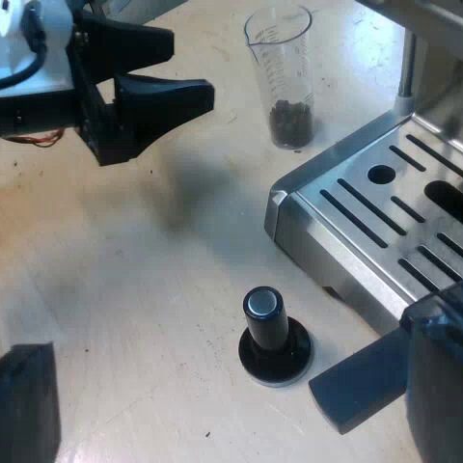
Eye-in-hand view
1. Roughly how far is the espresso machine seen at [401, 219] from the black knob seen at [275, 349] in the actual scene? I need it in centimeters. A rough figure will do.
12cm.
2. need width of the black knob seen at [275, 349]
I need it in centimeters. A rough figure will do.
5cm.
